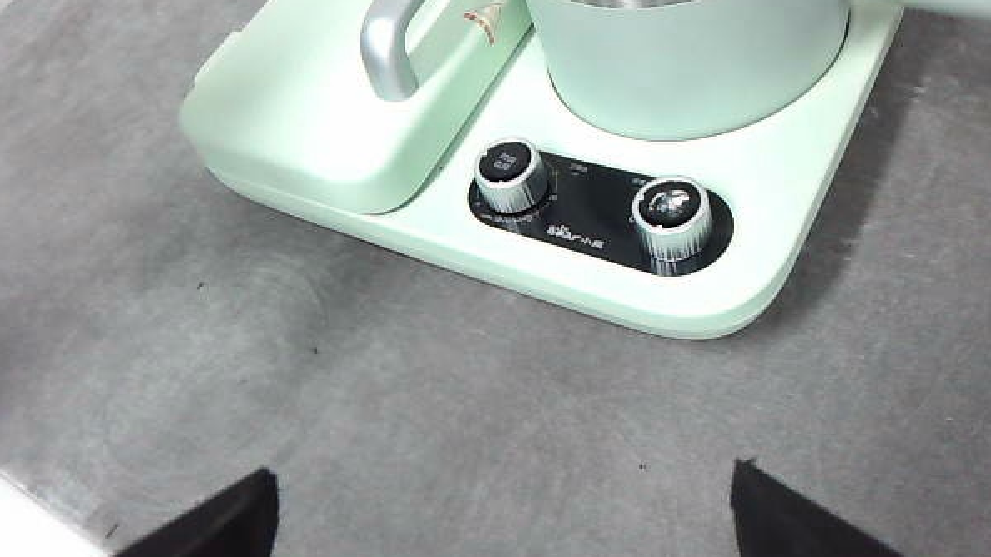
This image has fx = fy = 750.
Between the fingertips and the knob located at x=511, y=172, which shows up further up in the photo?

In the photo, the knob located at x=511, y=172 appears further up.

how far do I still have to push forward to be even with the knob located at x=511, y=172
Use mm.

About 257 millimeters along the axis.

